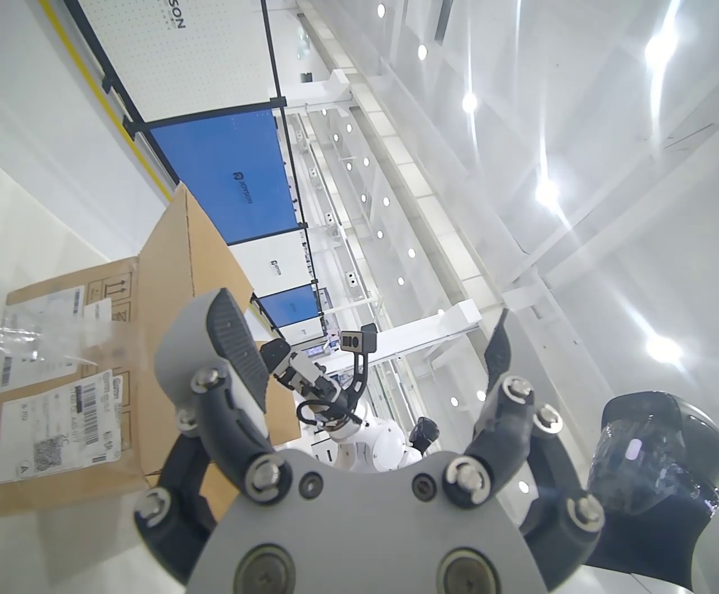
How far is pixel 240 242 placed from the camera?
313.7 centimetres

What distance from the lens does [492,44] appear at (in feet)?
11.730

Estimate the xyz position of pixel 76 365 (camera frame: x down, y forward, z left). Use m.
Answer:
(0.067, 0.243, 0.283)

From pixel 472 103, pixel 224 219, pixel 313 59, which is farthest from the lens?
pixel 313 59

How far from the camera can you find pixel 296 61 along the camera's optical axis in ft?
21.253

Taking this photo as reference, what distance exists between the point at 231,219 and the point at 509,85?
162.39 inches

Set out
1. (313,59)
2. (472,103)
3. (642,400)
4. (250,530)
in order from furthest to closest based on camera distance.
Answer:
(313,59), (472,103), (642,400), (250,530)

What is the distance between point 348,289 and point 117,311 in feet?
21.666

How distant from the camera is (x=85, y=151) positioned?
1333 millimetres

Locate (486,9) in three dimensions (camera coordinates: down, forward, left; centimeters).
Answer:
(-406.9, 345.2, -167.4)

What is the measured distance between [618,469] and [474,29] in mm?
5524

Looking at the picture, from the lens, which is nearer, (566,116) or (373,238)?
(566,116)

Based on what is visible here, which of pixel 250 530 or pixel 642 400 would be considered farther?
pixel 642 400

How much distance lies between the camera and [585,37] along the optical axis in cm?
263.0

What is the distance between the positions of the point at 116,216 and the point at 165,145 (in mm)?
864

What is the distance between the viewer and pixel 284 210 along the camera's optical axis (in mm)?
2895

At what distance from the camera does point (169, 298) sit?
0.770 ft

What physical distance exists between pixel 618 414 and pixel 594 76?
4.099 m

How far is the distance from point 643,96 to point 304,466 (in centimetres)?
425.1

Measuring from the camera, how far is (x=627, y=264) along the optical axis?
309.0 cm

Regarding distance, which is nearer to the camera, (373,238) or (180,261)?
(180,261)

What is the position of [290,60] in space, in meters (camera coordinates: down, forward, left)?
(-5.921, 6.441, 1.934)

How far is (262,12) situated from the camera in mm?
1549
